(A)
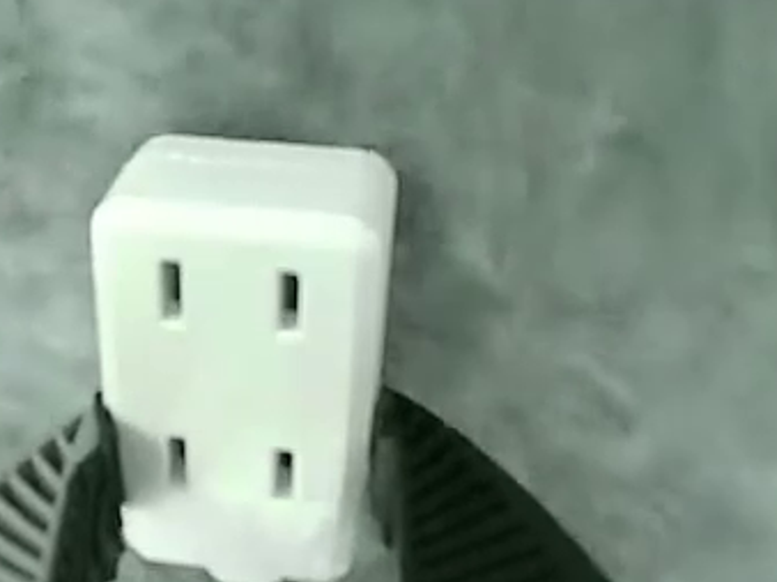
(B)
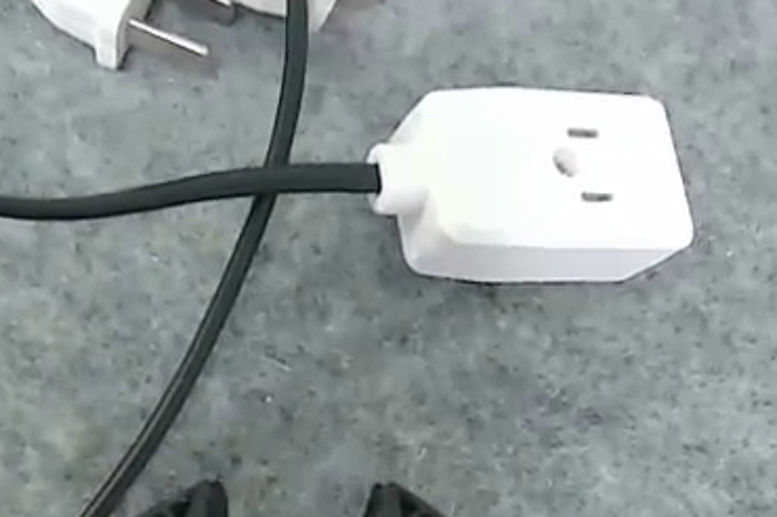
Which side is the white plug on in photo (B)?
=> right
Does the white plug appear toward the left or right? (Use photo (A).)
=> left
